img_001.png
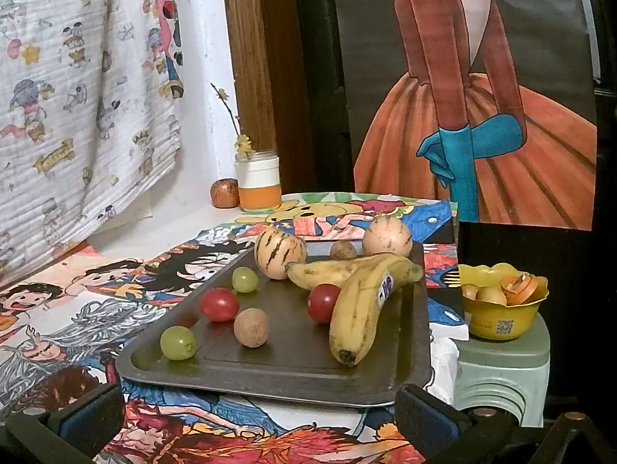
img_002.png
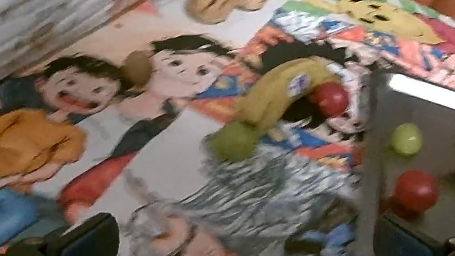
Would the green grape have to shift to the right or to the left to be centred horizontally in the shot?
left

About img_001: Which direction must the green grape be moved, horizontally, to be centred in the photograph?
right

